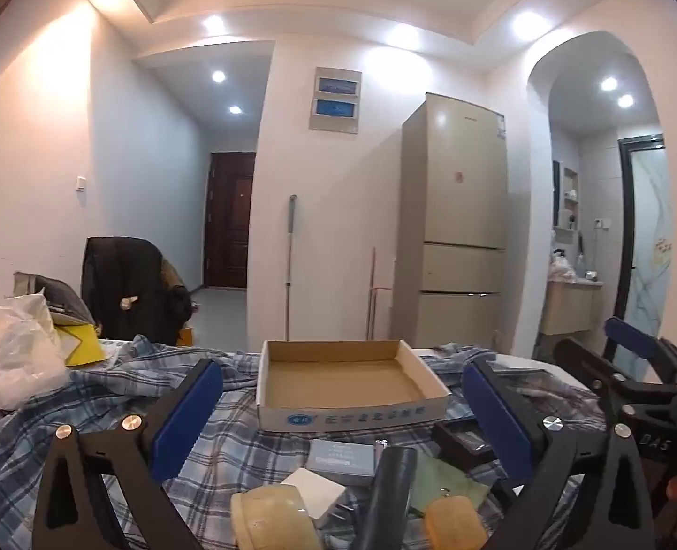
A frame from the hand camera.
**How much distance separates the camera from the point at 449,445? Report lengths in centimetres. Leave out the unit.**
24.2

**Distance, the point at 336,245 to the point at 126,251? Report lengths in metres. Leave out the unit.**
1.251

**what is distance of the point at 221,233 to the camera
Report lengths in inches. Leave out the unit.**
166.0

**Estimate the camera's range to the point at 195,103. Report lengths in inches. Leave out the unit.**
106.6

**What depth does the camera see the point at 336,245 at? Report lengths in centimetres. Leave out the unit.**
181.7

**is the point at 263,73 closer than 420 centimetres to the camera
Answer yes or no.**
Yes

